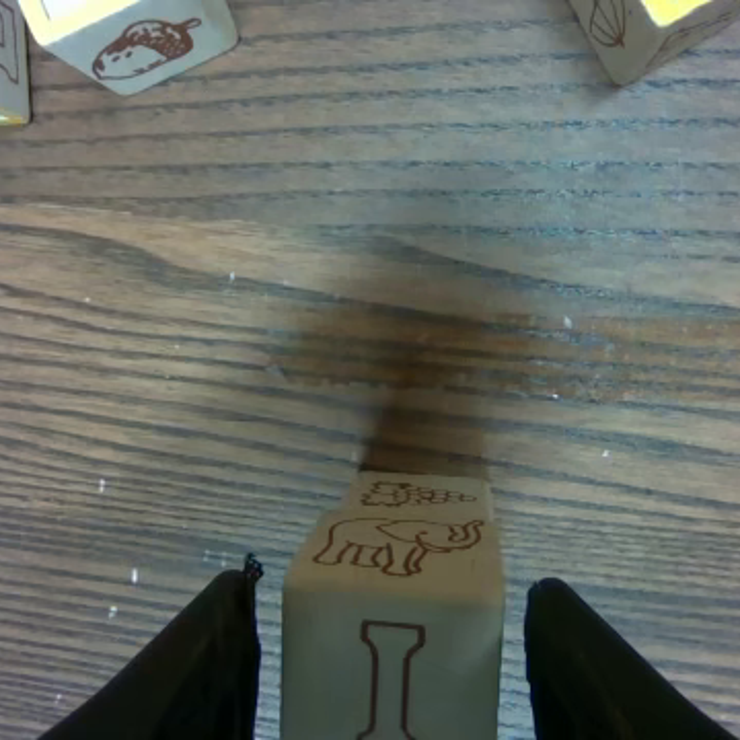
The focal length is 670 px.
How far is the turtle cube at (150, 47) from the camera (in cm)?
13.5
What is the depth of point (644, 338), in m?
0.143
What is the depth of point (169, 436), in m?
0.154
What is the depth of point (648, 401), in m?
0.144
